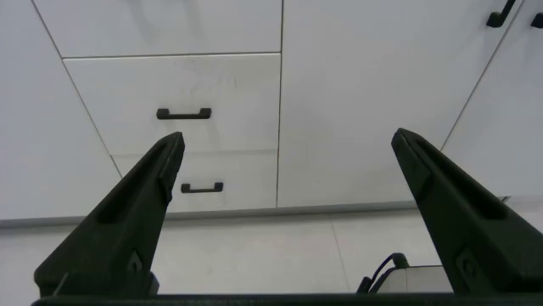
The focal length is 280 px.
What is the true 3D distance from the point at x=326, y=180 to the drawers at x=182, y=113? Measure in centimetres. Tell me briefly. About 38.0 centimetres apart.
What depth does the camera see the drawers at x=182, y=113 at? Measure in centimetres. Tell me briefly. Somewhere near 54.4 centimetres.
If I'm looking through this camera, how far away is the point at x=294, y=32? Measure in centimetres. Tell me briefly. 46.0 centimetres.
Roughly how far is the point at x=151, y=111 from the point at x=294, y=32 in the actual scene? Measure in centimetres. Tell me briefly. ~30.8 centimetres
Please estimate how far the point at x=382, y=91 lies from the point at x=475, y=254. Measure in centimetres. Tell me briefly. 51.6 centimetres
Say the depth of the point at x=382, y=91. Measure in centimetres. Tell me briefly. Roughly 54.5 centimetres from the viewpoint.
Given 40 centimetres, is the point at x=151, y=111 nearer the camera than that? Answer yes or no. No
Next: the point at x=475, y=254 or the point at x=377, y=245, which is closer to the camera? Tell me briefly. The nearer one is the point at x=475, y=254.
